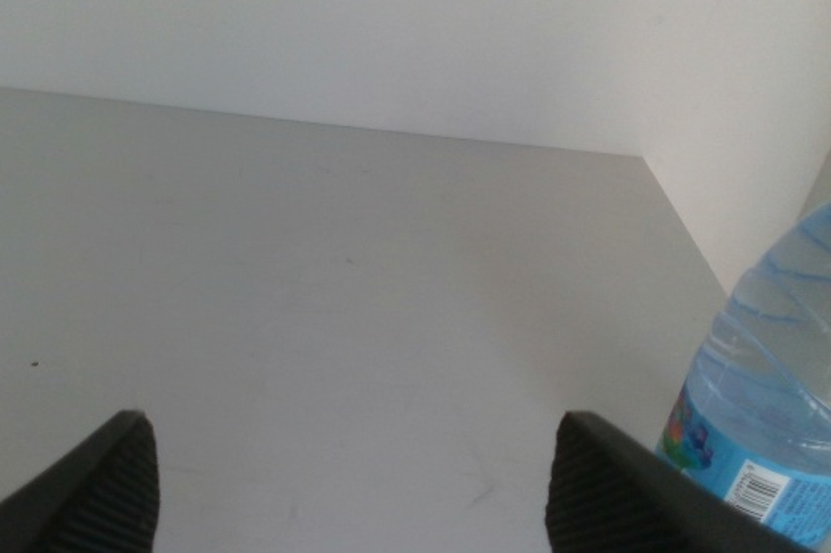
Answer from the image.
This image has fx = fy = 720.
The bottle at 747,431 sideways from the fingers: how far? [cm] Digits only. Count right as positive.
13.7
Depth reading at the bottle at 747,431? [cm] Digits only.
24.5
